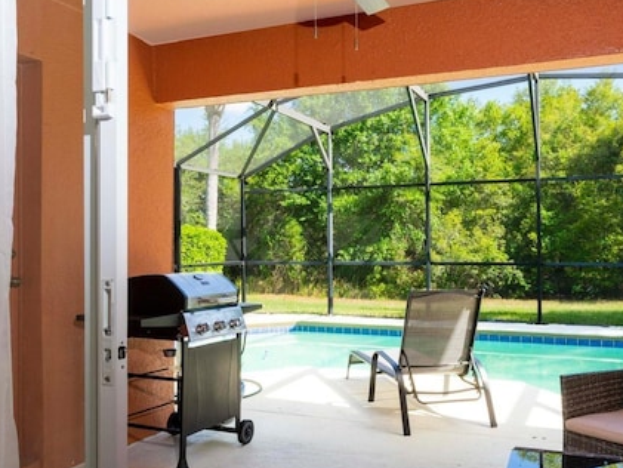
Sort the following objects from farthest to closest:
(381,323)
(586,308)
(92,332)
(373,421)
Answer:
1. (586,308)
2. (381,323)
3. (373,421)
4. (92,332)

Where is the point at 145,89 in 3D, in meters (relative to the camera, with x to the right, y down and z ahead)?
(-1.22, -1.07, 4.70)

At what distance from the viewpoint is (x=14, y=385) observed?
1.53 meters

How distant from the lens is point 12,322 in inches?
60.2

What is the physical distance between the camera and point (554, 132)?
496 inches

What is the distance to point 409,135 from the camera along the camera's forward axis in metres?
13.1

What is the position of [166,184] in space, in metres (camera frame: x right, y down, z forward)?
(-1.10, -0.38, 4.81)

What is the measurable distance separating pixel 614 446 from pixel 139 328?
267cm

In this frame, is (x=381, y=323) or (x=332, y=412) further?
(x=381, y=323)

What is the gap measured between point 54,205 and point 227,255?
10277 millimetres

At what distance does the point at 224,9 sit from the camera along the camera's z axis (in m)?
4.12

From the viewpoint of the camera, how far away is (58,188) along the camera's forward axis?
1583mm

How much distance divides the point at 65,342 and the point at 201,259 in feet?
33.2

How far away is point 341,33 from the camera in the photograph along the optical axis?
4.19 metres

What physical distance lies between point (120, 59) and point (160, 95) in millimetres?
3448

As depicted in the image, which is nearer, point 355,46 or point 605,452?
point 605,452

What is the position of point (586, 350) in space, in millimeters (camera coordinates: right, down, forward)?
(3915, 1653, 8491)

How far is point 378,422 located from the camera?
4.78m

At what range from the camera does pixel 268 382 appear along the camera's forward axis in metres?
6.31

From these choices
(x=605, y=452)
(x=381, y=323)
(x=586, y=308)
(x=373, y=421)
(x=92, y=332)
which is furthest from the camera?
(x=586, y=308)

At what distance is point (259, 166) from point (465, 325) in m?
7.43

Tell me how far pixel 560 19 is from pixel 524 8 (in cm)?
23

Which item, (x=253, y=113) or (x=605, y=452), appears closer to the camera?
(x=605, y=452)
